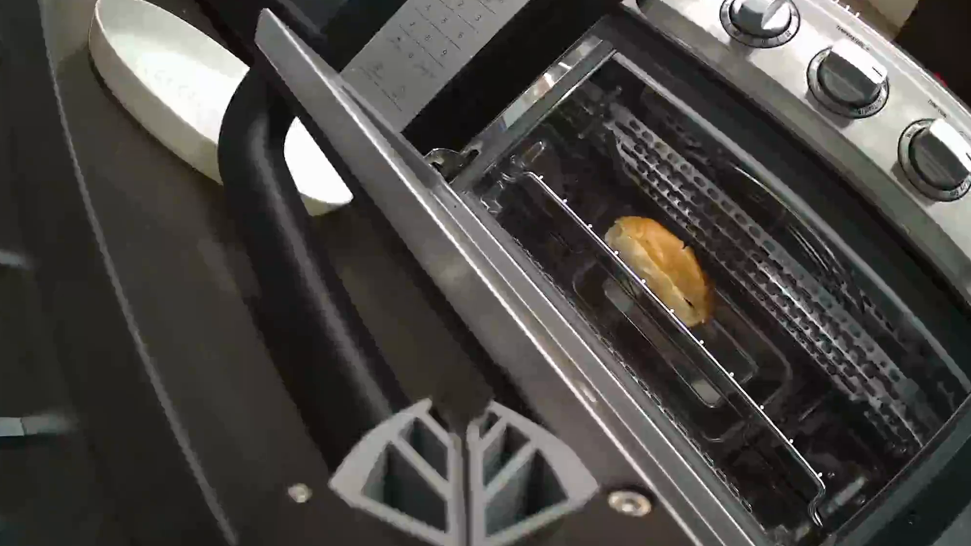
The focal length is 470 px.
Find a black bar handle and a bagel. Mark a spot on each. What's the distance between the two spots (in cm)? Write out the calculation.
Black bar handle: at (276, 230), depth ~ 16.7 cm
Bagel: at (664, 268), depth ~ 32.3 cm
Gap in the image plane ~ 20.9 cm
Depth gap = 32.3 - 16.7 = 15.6 cm
Total distance = sqrt(gap in the image plane**2 + depth gap**2) = sqrt(20.9**2 + 15.6**2) = 26.1 cm
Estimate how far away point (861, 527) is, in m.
0.218
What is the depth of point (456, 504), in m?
0.078
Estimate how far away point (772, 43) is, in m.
0.267
